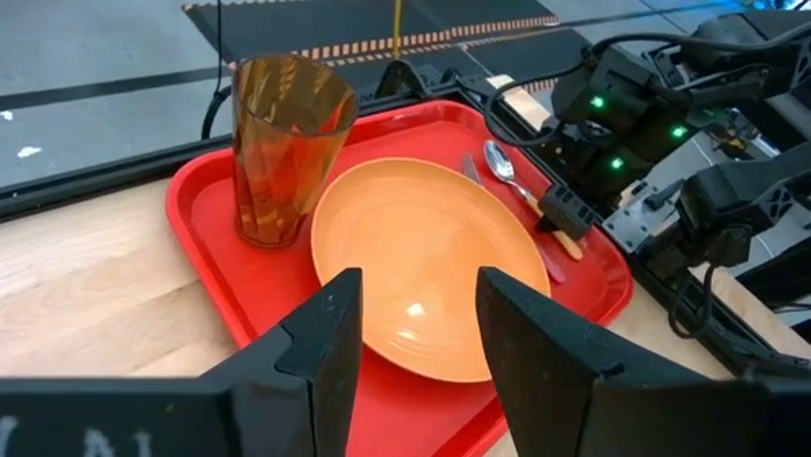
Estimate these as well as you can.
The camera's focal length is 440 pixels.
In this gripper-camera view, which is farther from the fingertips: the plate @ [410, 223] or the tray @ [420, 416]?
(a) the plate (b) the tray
a
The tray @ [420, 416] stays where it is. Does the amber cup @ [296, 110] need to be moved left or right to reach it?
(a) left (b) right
b
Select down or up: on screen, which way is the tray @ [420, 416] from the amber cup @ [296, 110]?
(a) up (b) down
b
